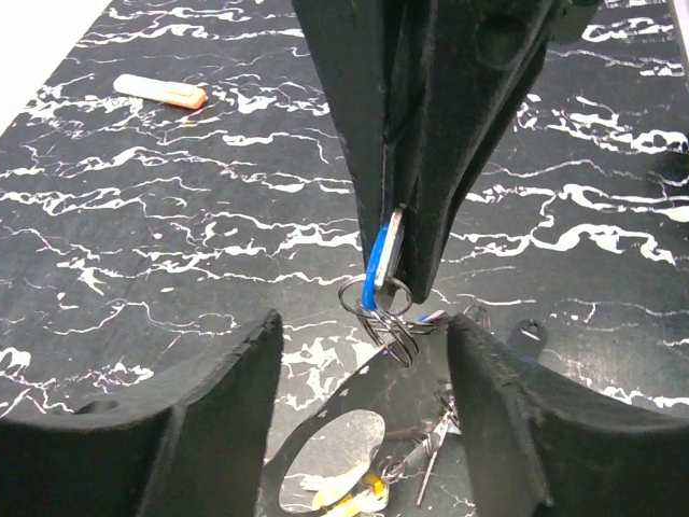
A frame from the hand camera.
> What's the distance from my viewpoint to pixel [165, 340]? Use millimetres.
approximately 354 millimetres
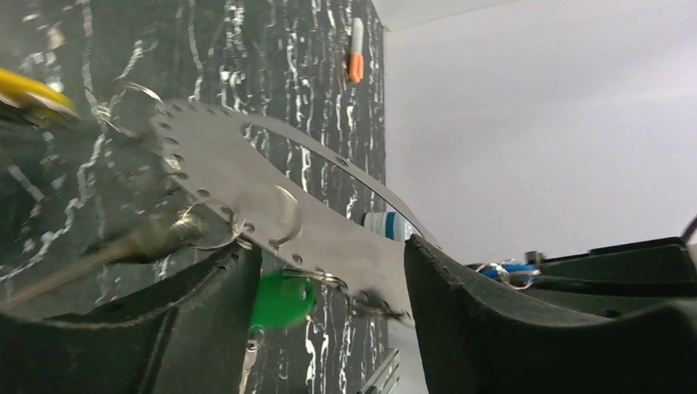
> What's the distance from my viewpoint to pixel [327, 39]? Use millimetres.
approximately 488 millimetres
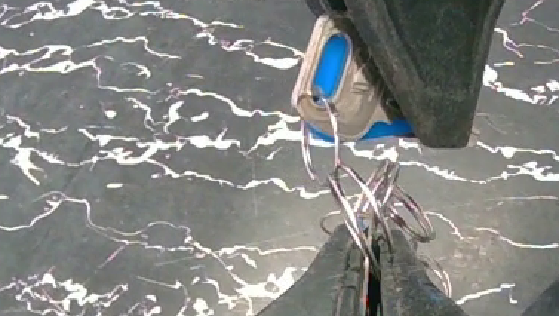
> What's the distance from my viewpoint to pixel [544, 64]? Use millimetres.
approximately 374 millimetres
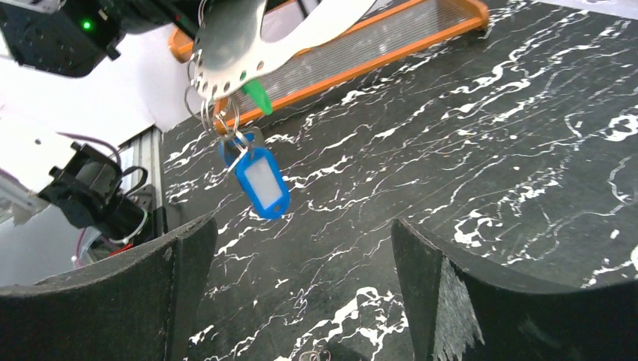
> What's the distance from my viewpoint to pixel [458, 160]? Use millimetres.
approximately 380 millimetres
